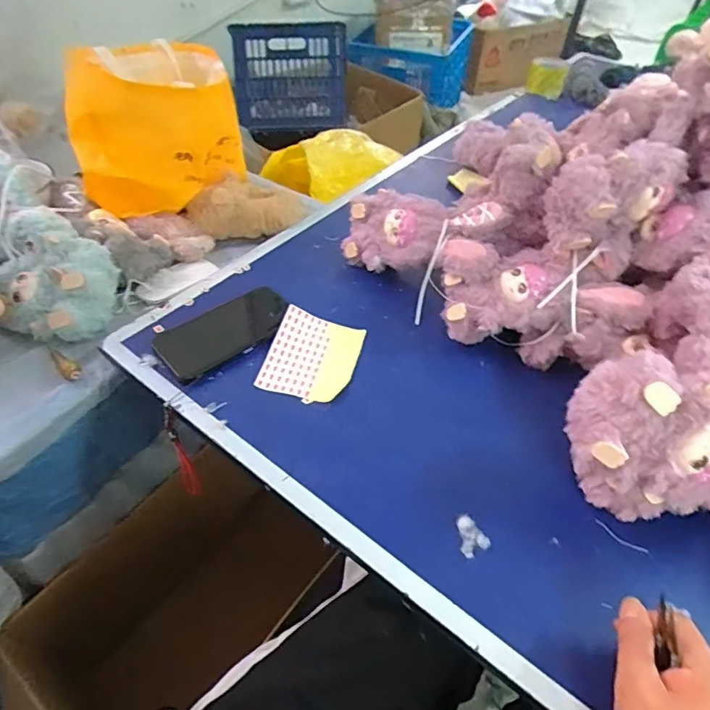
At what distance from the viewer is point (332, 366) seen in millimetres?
583

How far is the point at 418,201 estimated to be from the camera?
2.118ft

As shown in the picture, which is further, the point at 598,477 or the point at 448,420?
the point at 448,420

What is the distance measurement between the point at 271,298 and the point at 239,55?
108.4cm

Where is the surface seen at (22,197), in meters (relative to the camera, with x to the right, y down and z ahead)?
(-0.414, -0.197, 0.637)

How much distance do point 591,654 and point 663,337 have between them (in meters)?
0.32

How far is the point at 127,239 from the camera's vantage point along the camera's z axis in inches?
25.77

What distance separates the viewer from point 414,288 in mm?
669

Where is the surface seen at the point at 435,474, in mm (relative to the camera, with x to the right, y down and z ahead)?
(79, 119, 505)

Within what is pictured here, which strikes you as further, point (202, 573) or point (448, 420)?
point (202, 573)

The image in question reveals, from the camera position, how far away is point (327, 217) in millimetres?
784

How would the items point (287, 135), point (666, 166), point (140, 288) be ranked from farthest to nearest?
point (287, 135)
point (140, 288)
point (666, 166)

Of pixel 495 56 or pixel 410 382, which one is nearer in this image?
pixel 410 382

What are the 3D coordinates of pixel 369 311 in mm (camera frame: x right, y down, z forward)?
(18, -55, 655)

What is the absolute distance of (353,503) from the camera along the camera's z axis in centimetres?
47.2

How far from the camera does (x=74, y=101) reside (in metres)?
0.60

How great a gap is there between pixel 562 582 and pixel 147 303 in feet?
1.87

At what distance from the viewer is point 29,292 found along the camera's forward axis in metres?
0.60

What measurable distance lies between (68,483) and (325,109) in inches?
53.31

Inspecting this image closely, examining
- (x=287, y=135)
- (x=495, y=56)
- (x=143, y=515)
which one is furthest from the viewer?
(x=495, y=56)

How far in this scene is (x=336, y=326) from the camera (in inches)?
24.72

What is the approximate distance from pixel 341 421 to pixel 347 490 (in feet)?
0.27

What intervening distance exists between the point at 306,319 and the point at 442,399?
0.19m
